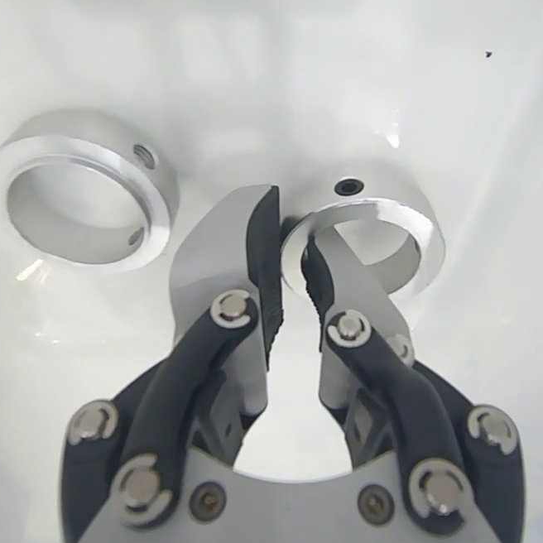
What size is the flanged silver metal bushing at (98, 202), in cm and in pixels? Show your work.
True span ≈ 4.7 cm
Edge pixels: (23, 125), (153, 258)
Span in pixels = sqrt((153 - 23)^2 + (258 - 125)^2) = 186 px
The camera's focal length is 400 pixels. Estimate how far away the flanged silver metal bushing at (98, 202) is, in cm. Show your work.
Depth = focal length * true span / span in pixels = 400 * 4.7 / 186 = 10.1 cm
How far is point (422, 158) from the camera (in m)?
0.12
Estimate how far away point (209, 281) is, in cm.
9.5
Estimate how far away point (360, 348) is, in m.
0.08
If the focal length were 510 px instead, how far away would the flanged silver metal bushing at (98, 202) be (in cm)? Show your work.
Depth = focal length * true span / span in pixels = 510 * 4.7 / 186 = 12.9 cm
